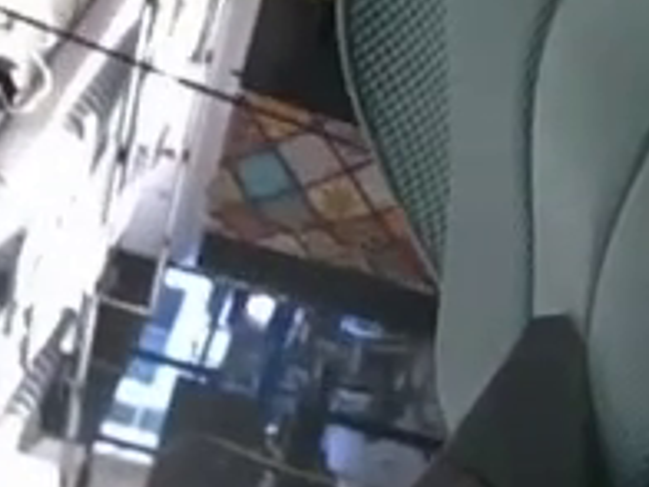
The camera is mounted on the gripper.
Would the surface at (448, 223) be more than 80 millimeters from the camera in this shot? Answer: Yes
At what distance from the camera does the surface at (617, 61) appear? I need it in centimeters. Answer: 10.4
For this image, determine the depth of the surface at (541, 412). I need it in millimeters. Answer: 82
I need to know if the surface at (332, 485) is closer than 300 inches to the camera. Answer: Yes
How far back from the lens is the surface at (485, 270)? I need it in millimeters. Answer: 140
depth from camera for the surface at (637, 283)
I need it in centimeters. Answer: 9.0
